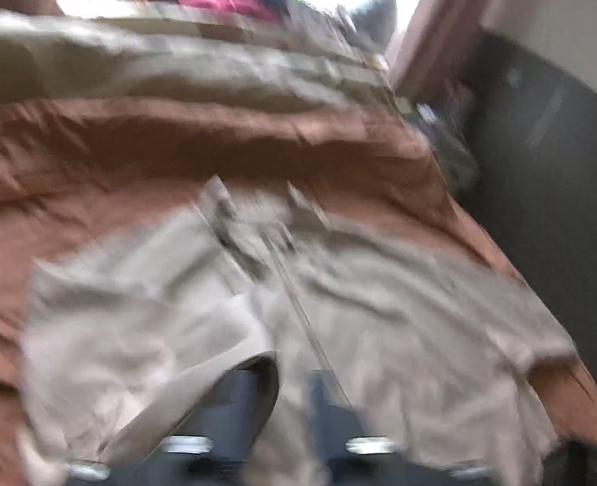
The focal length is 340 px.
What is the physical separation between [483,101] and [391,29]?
631mm

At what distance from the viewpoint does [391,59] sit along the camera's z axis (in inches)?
58.90

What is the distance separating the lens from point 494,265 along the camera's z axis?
696 millimetres

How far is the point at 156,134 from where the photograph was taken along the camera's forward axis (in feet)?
1.743

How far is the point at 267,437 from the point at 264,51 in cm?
105.0

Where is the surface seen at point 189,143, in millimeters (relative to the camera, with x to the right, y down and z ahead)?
(-185, -178, 556)

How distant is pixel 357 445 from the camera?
75 mm

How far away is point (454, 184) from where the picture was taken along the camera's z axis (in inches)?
62.01

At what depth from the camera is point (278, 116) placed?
775 millimetres

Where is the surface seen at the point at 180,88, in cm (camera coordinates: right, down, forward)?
(-26.2, -36.7, 70.1)

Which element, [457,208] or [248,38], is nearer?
[457,208]

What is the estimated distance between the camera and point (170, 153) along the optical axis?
542 millimetres

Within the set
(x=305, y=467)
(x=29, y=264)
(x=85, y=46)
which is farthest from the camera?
(x=85, y=46)

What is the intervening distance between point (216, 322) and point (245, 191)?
0.990ft

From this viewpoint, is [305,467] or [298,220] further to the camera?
[298,220]

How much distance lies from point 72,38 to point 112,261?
2.172 ft

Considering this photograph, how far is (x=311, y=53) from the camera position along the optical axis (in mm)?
1374

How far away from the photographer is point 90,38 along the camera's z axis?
626mm

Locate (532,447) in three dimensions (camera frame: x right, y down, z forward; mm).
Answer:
(349, 273, 336)

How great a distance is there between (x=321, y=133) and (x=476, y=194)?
1.270m

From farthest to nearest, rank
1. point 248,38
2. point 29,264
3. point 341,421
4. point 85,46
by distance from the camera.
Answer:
point 248,38 > point 85,46 > point 29,264 > point 341,421

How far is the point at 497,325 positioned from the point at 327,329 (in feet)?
1.181
